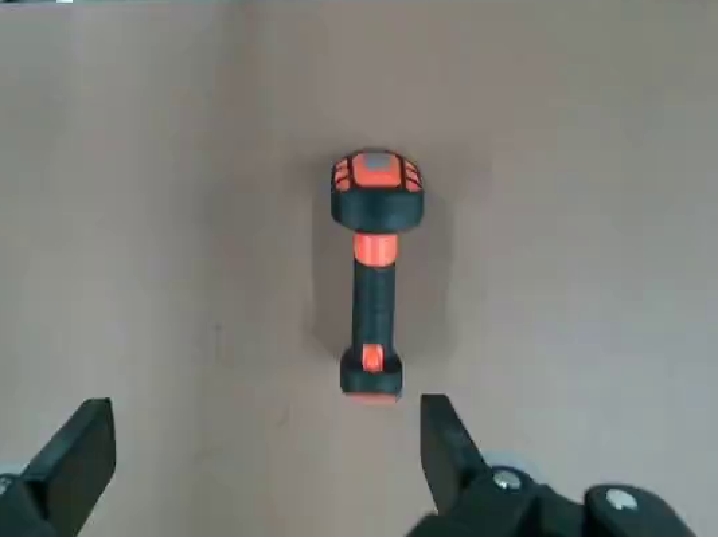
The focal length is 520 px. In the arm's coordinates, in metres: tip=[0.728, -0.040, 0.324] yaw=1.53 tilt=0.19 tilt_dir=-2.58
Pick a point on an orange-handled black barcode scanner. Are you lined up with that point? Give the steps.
Orange-handled black barcode scanner: at (377, 187)
Spot straight below the gripper: (330, 293)
Error right in the picture ≈ 0.039 m
Error up in the picture ≈ 0.085 m
Picture right, in the arm's axes = (cos(yaw), sin(yaw)) = (cos(1.53), sin(1.53)) = (0.041, 0.999)
Picture up, in the arm's axes = (-sin(yaw), cos(yaw)) = (-0.999, 0.041)
Move = error right × picture right + error up × picture up = 0.039 × (0.041, 0.999) + 0.085 × (-0.999, 0.041) = (-0.083, 0.042) m
New position = tip + move = (0.728, -0.040) + (-0.083, 0.042) = (0.645, 0.002) m
Length of the move = √((-0.083)² + 0.042²) = 0.093 m
Lined up (within 0.02 m)? 0.093 ≥ 0.02, so no
